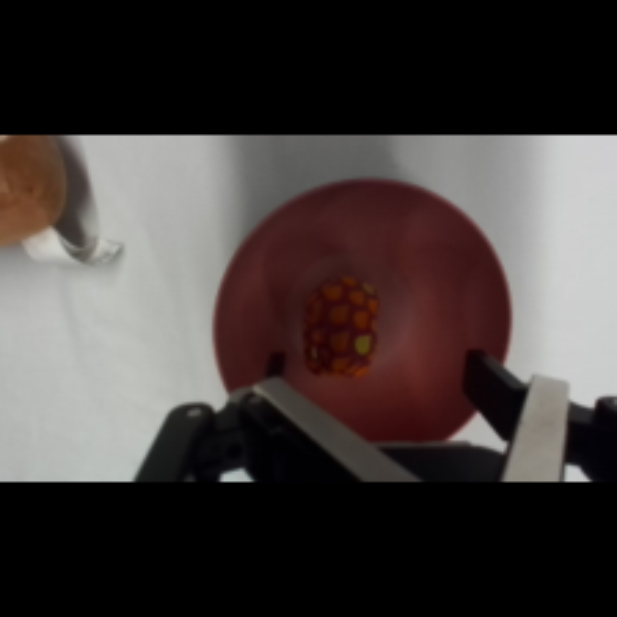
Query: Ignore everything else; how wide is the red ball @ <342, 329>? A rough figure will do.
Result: I'd put it at 4 centimetres.
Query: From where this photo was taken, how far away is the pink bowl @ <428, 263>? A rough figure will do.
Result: It's roughly 22 centimetres from the lens.
